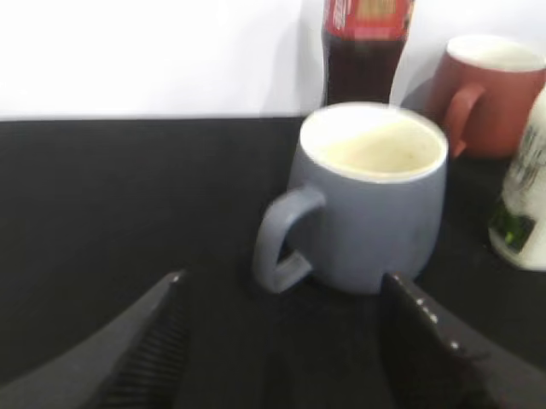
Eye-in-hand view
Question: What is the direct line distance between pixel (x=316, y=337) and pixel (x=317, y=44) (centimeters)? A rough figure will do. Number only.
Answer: 28

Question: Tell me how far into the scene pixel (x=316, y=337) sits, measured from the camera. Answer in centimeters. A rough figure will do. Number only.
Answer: 21

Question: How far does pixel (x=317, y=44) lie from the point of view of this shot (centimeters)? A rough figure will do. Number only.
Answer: 40

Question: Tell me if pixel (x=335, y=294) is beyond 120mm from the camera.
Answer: Yes

